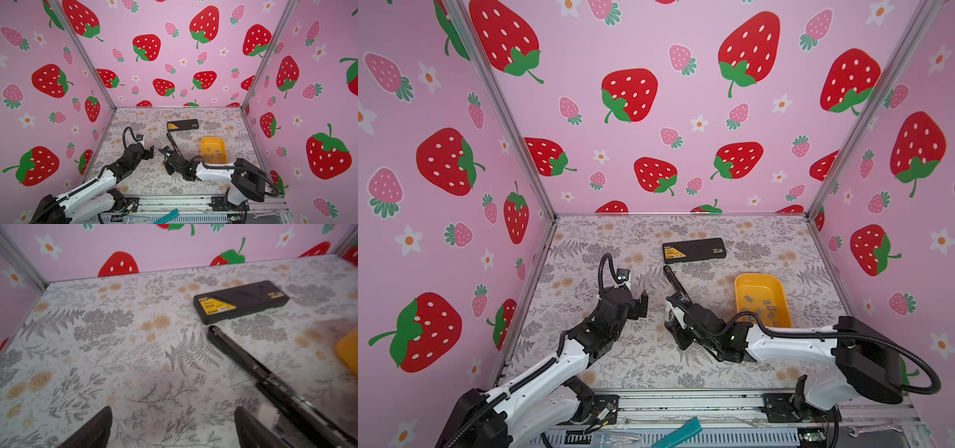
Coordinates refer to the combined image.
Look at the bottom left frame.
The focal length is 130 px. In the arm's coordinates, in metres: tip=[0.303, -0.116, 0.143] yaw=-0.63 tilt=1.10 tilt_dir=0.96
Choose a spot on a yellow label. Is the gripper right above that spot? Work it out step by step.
Yellow label: pixel (215, 305)
Going straight down, the gripper lands at: (175, 427)
Gap right in the picture ≈ 0.109 m
Gap up in the picture ≈ 0.243 m
Picture right, in the arm's axes = (cos(yaw), sin(yaw)) = (cos(-0.63), sin(-0.63)) = (0.808, -0.589)
Picture up, in the arm's axes = (-sin(yaw), cos(yaw)) = (0.589, 0.808)
Move = gap right × picture right + gap up × picture up = 0.109 × (0.808, -0.589) + 0.243 × (0.589, 0.808) = (0.231, 0.132) m
Target = tip + move = (0.303, -0.116) + (0.231, 0.132) = (0.534, 0.016) m
Length of the move = √(0.231² + 0.132²) = 0.266 m
Lined up (within 0.02 m)? 0.266 ≥ 0.02, so no
